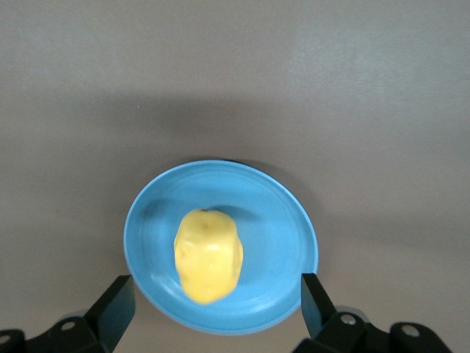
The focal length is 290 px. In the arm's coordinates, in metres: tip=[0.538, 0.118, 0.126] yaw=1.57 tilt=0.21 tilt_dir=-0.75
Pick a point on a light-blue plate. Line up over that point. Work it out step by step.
Light-blue plate: pixel (276, 233)
Going straight down, the gripper lands at: (242, 203)
Offset right in the picture ≈ 0.034 m
Offset up in the picture ≈ -0.030 m
Picture right, in the arm's axes = (cos(yaw), sin(yaw)) = (cos(1.57), sin(1.57)) = (0.001, 1.000)
Picture up, in the arm's axes = (-sin(yaw), cos(yaw)) = (-1.000, 0.001)
Move = offset right · picture right + offset up · picture up = 0.034 · (0.001, 1.000) + (-0.030) · (-1.000, 0.001) = (0.030, 0.034) m
New position = tip + move = (0.538, 0.118) + (0.030, 0.034) = (0.568, 0.152) m
Distance to move = √(0.030² + 0.034²) = 0.045 m
Lined up before the move (within 0.02 m)? 0.045 ≥ 0.02, so no
